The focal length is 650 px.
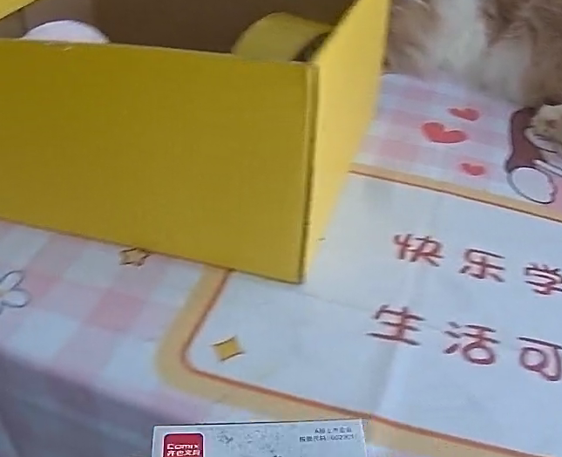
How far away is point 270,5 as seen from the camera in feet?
1.500

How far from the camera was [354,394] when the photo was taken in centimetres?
27.5

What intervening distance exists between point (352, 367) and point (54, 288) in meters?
0.156

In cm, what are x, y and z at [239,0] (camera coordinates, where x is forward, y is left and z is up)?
(46.2, 3.0, 17.0)

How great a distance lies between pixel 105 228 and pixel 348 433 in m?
0.235

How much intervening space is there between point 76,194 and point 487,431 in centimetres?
23.5

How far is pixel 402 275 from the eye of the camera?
0.339 m

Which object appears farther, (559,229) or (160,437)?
(559,229)

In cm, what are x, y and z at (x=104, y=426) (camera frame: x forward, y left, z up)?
(28.2, 8.1, -9.0)

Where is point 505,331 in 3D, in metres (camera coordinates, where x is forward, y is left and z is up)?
(0.309, -0.113, -0.049)

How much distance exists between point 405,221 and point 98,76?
0.193 metres

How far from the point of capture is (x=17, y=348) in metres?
0.286

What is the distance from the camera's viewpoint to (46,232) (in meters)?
0.358

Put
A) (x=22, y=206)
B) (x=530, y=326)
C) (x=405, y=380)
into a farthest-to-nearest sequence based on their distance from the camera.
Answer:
(x=22, y=206) → (x=530, y=326) → (x=405, y=380)

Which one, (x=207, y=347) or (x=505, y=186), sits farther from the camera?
(x=505, y=186)

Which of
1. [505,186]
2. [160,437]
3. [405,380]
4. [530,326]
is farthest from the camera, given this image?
[505,186]

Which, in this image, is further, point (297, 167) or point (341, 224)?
point (341, 224)

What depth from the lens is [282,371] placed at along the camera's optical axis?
28.3 centimetres

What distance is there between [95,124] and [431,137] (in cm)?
25.8

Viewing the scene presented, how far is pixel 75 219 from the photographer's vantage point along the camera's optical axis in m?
0.346

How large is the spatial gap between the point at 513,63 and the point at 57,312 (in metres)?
0.421

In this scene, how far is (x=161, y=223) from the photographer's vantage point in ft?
1.079

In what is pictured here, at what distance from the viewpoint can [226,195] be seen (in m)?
0.307
